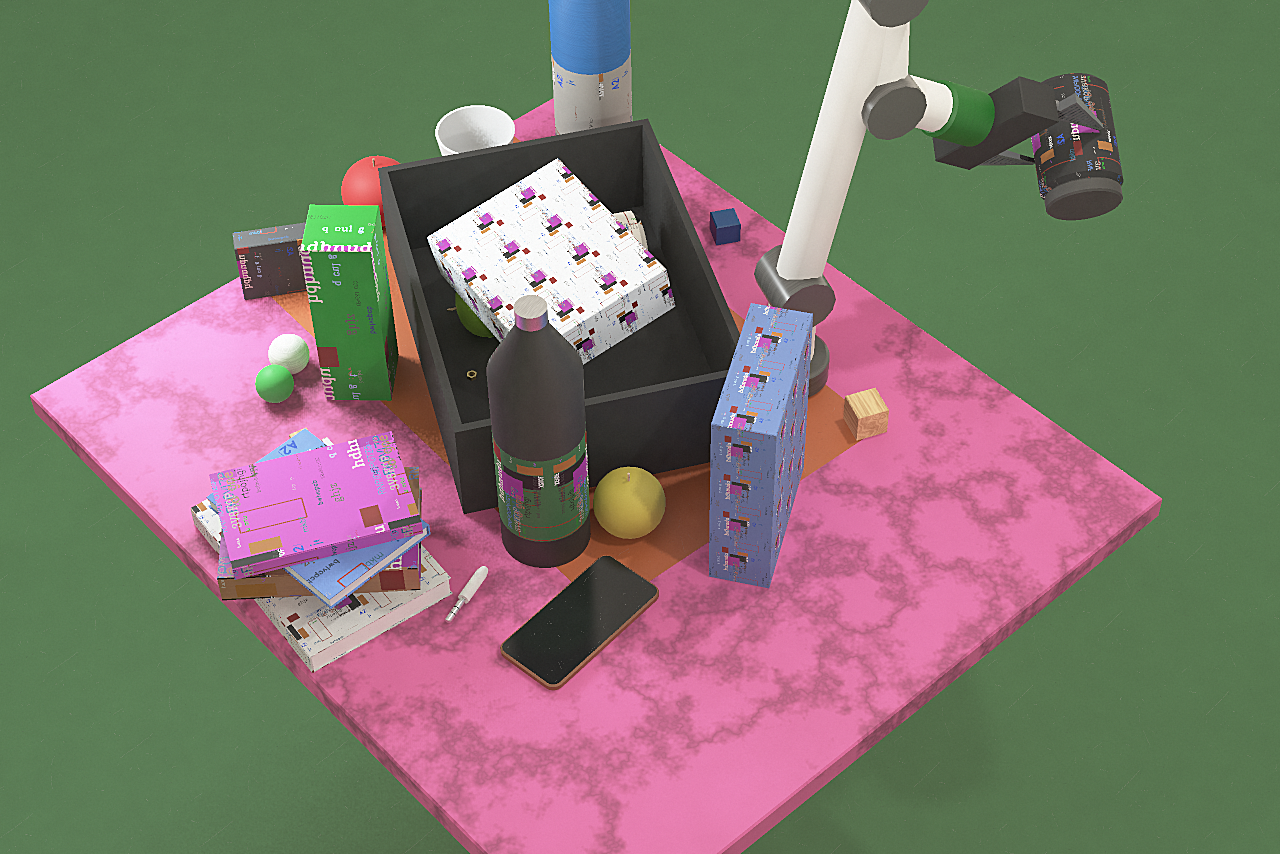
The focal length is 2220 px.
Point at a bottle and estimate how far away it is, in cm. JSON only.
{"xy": [539, 440], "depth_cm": 201.8}
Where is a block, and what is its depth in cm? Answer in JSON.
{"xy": [866, 414], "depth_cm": 223.9}
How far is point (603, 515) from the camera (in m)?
2.143
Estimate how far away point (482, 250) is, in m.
2.261
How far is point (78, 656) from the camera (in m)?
3.108
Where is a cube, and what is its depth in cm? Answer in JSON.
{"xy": [725, 226], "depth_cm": 244.3}
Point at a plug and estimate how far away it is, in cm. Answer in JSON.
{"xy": [468, 591], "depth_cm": 212.0}
